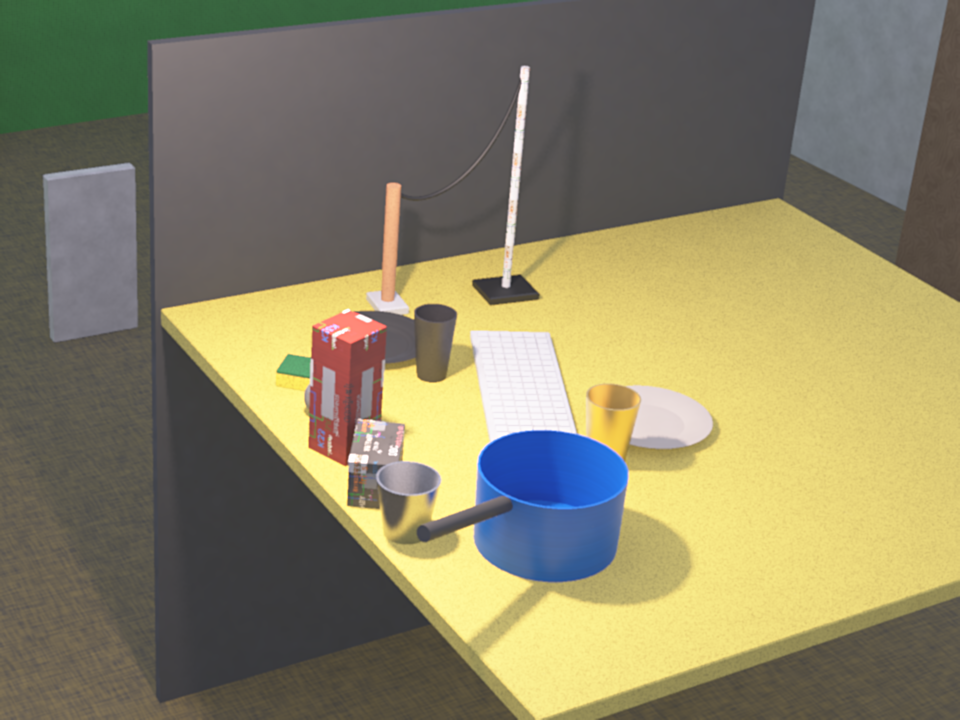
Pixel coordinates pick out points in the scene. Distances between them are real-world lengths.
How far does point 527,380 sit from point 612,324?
0.291m

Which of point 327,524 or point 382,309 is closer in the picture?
point 382,309

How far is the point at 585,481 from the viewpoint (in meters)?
2.454

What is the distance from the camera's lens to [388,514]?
7.721 ft

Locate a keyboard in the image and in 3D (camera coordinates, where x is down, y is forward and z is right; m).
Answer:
[520,382], at (0.035, 2.763, 0.063)

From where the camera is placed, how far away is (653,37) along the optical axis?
3212 millimetres

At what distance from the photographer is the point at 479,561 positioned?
2.351m

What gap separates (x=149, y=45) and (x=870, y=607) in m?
1.349

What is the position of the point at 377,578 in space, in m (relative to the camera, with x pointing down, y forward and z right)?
(0.421, 3.445, -0.197)

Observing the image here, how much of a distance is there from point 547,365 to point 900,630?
126.8cm

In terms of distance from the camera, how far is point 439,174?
3.100 metres

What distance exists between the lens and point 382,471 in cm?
237.6

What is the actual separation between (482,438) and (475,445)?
0.078ft

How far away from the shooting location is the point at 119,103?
591.5 cm

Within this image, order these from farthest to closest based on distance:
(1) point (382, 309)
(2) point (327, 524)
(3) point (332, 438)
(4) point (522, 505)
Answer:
(2) point (327, 524)
(1) point (382, 309)
(3) point (332, 438)
(4) point (522, 505)

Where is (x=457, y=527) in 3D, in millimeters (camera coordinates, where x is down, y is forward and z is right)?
(205, 2191, -28)

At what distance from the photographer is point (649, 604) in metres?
2.293

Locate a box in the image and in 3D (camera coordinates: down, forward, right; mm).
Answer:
(370, 458), at (133, 2422, -148)

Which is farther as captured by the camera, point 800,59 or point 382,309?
point 800,59
